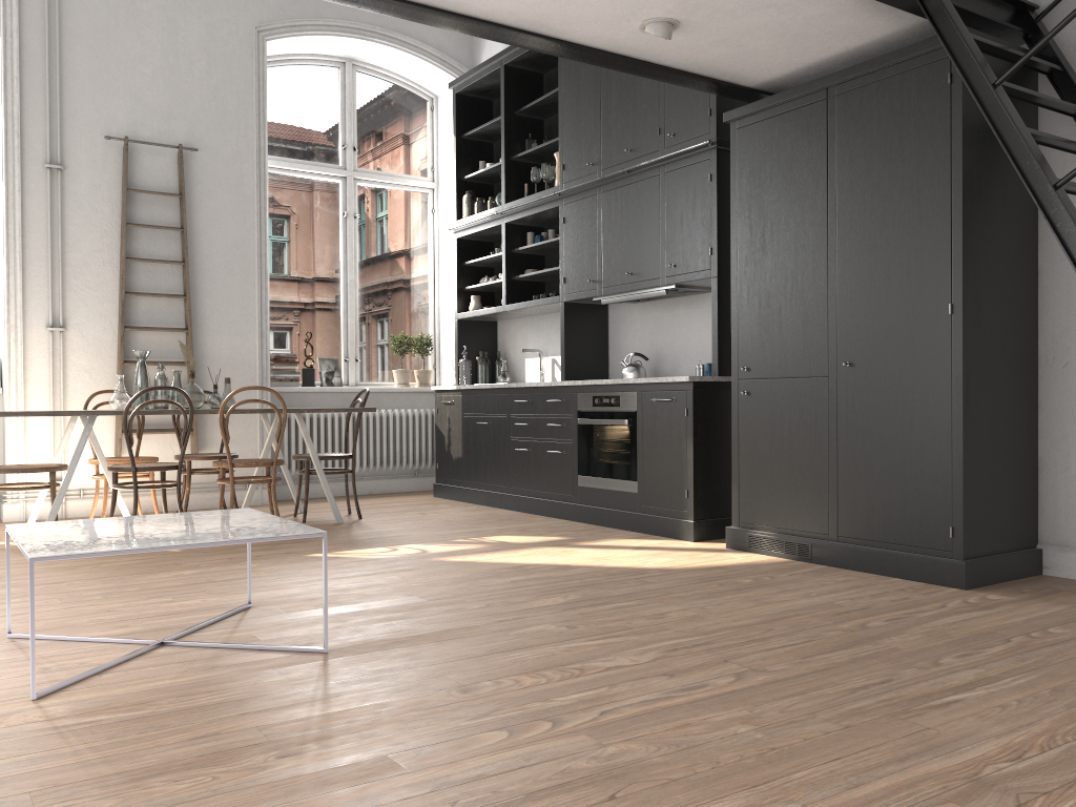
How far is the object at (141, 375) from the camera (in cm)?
608.9
